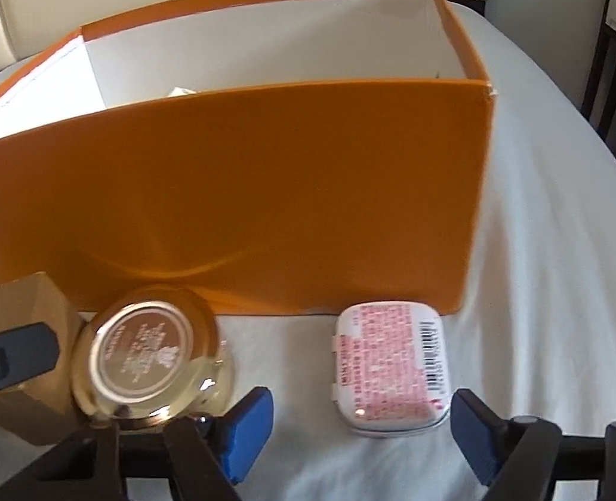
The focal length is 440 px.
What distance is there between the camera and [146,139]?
0.148 m

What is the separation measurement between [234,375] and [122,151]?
10.6cm

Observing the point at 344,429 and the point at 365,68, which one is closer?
the point at 344,429

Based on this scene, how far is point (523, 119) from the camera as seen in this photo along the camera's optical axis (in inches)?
13.06

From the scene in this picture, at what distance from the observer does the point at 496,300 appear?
0.201m

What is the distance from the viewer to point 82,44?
1.062 ft

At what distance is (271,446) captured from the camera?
0.168 meters

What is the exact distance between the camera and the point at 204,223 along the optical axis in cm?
17.5

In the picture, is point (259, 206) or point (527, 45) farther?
point (527, 45)

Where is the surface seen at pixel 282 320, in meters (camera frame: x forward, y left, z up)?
(0.211, 0.012, -0.033)

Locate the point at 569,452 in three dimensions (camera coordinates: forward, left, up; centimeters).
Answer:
(7.3, -5.2, -4.1)

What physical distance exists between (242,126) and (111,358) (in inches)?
4.47

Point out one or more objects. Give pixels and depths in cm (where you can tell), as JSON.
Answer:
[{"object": "gold cardboard box", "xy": [25, 318]}, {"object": "pink label", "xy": [392, 369], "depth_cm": 16.8}, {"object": "silver lid", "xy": [150, 360], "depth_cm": 17.6}, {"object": "open orange box", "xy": [228, 199], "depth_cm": 16.4}]

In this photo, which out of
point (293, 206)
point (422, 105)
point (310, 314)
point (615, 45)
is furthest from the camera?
point (615, 45)

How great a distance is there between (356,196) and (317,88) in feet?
0.144

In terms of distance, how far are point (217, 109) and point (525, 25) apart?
836 mm

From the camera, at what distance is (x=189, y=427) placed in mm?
88

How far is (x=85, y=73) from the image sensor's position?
1.098 feet
